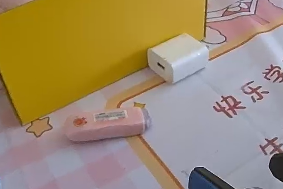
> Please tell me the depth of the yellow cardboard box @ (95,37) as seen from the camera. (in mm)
295 mm
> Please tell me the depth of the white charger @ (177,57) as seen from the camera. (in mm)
316 mm
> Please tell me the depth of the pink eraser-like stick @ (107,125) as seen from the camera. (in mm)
274 mm
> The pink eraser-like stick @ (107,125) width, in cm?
2.5 cm
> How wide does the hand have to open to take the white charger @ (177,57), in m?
0.062 m
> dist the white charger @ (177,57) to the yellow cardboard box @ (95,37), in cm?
8.6 cm
